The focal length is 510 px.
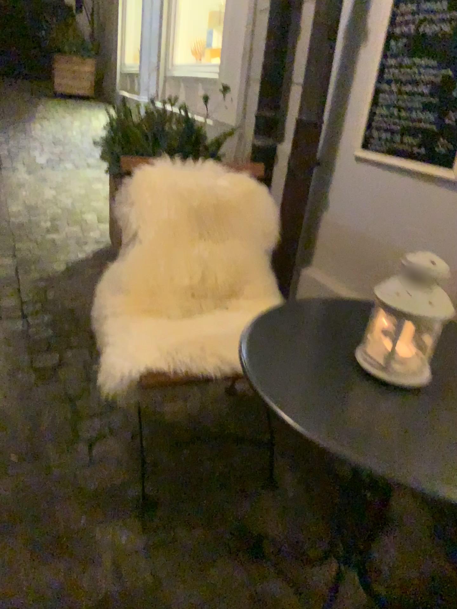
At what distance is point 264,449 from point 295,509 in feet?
0.82

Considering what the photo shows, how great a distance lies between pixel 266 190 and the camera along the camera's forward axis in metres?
2.23

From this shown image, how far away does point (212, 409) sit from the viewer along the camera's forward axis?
1774mm

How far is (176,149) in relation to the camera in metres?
2.41

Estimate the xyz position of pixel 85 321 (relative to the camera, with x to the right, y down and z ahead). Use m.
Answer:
(-0.62, 0.10, 2.22)

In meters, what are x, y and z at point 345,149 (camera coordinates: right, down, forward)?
(0.46, -0.58, 1.97)

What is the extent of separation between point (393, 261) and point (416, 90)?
57 centimetres

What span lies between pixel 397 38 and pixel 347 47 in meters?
0.23

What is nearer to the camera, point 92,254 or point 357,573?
point 357,573

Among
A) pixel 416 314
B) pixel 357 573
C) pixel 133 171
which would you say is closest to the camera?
pixel 416 314

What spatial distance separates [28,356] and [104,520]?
83cm

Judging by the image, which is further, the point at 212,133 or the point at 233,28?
the point at 233,28

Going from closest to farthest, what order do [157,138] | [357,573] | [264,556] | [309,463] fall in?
[357,573]
[264,556]
[309,463]
[157,138]

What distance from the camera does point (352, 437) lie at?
0.68 m

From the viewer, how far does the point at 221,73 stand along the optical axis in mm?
3041

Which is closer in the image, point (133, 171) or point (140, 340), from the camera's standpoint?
point (140, 340)

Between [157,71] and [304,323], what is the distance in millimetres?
4375

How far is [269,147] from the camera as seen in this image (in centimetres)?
234

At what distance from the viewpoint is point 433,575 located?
128cm

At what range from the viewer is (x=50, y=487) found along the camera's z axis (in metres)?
1.45

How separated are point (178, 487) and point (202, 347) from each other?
50cm

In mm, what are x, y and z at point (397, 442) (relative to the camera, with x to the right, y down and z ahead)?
(223, 190, 664)

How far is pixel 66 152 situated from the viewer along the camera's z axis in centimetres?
449
